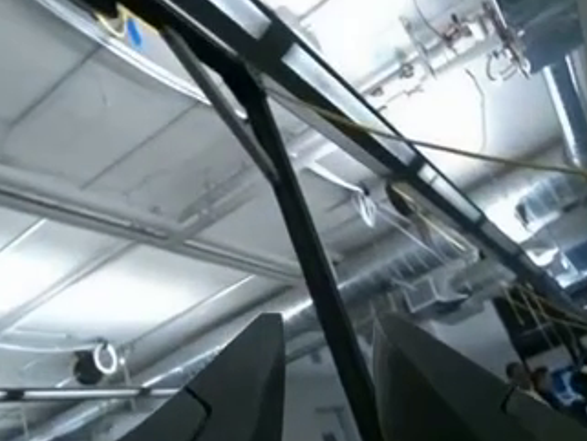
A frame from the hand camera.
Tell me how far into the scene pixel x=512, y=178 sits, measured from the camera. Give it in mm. Depth: 4908mm.
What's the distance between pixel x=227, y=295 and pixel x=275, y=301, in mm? Estimated: 505mm.
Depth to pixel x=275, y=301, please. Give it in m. Close to 5.689m.
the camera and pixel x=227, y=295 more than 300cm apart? Yep.
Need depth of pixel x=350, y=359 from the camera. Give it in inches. Pixel x=350, y=359 sits about 33.1in away.
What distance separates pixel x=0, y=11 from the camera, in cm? I'd estimate 250.6cm.
